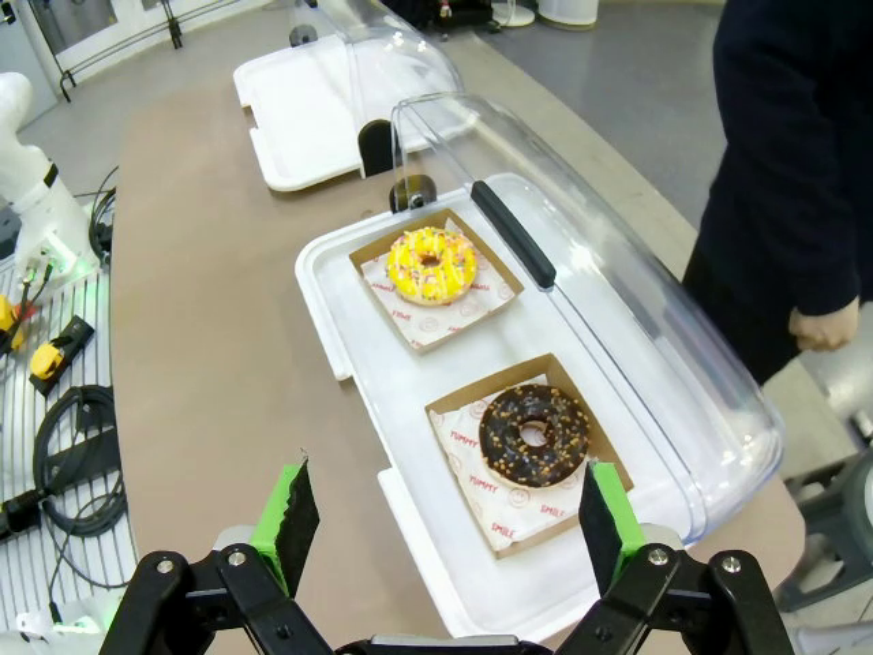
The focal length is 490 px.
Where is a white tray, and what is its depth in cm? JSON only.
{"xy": [532, 592], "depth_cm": 35.9}
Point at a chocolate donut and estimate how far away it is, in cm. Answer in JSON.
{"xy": [543, 405], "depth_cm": 41.1}
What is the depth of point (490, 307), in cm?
49.7
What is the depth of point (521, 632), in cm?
32.2
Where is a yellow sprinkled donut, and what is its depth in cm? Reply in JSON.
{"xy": [431, 262], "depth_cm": 50.8}
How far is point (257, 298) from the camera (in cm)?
53.3
